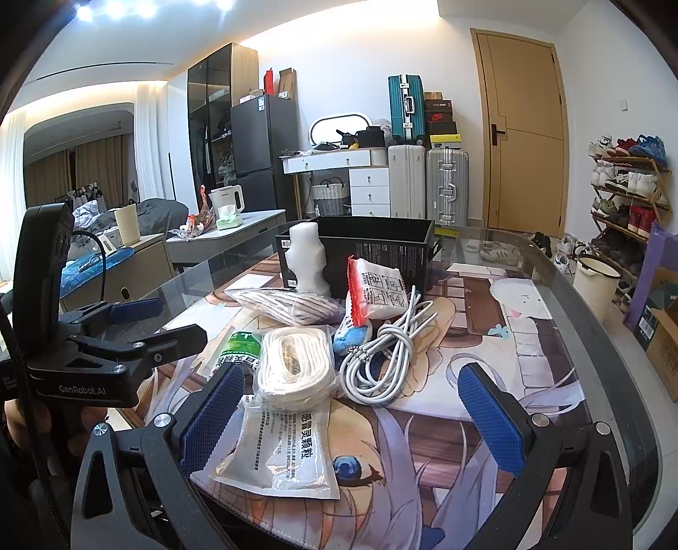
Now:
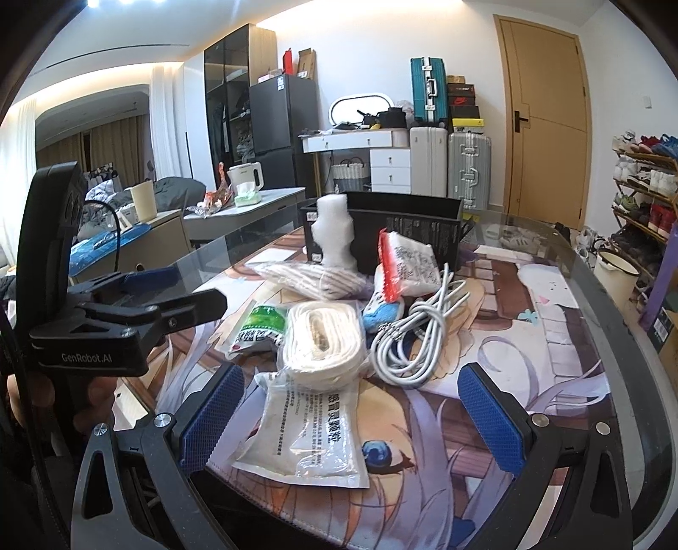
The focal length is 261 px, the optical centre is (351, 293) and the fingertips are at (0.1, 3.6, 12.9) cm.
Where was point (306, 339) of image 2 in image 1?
[278, 364]
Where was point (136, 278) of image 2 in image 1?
[122, 308]
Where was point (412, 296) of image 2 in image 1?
[380, 319]
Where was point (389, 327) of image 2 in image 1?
[357, 350]
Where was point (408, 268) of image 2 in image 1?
[375, 293]
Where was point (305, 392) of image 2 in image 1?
[279, 413]
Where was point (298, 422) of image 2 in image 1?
[273, 440]
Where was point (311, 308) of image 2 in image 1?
[284, 334]
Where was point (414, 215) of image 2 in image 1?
[382, 240]
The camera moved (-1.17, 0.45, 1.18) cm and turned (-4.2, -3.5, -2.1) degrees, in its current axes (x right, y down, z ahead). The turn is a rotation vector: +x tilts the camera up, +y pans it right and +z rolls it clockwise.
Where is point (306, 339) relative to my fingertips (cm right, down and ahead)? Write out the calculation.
Same point in image 1: (278, 364)
Lens distortion: too large to triangulate
Depth: about 16.0 cm
Right of the camera = (x - centre x) * depth / focal length = (306 - 351) * 16.0 / 261 = -2.8 cm
Down from the camera = (y - centre y) * depth / focal length = (339 - 293) * 16.0 / 261 = 2.8 cm
From the fingertips = (right, down, depth) - fingertips = (-2.8, 2.8, 16.0) - (0.1, 3.6, 12.9) = (-2.9, -0.8, 3.1) cm
Between the fingers? no
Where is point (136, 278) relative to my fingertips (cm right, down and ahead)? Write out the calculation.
Same point in image 1: (122, 308)
Lens distortion: too large to triangulate
Depth: about 16.9 cm
Right of the camera: about -18.7 cm
Down from the camera: about -1.3 cm
From the fingertips = (right, down, depth) - fingertips = (-18.7, -1.3, 16.9) - (0.1, 3.6, 12.9) = (-18.8, -4.9, 4.0) cm
Between the fingers? no
